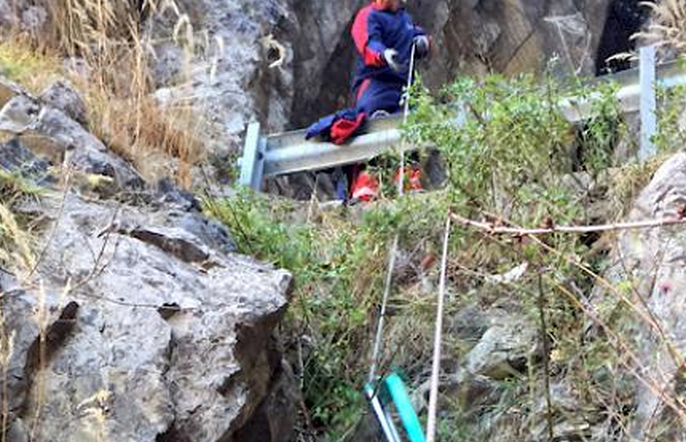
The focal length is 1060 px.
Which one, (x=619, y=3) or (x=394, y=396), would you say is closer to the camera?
(x=394, y=396)

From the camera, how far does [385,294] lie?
3.72 m

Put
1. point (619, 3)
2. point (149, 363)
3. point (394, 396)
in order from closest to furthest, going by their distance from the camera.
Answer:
1. point (149, 363)
2. point (394, 396)
3. point (619, 3)

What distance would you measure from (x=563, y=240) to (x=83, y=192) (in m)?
1.65

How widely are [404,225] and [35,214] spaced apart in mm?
1334

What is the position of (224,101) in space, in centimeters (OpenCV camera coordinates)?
(-80, -81, 712)

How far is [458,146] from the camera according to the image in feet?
12.8

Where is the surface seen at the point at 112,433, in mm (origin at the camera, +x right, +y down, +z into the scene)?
(-581, 535, 2627)

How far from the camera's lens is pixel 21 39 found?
5691 mm

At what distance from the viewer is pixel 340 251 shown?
4170mm

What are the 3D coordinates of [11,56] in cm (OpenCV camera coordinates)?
(-163, -81, 515)

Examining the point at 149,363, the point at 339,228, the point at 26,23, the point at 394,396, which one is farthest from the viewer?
the point at 26,23

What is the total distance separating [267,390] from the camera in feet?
10.4

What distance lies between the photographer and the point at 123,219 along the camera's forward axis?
3.47 meters

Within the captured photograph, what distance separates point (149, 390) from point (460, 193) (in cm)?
153

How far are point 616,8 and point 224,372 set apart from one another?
9873mm

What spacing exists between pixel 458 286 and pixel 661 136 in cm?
93

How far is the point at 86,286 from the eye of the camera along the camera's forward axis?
304 centimetres

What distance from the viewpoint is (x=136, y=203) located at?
3.78 m

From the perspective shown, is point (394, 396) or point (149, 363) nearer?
point (149, 363)

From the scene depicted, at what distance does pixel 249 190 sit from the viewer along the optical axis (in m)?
4.57

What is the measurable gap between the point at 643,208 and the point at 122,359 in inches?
76.6

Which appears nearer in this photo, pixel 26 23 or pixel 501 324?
pixel 501 324
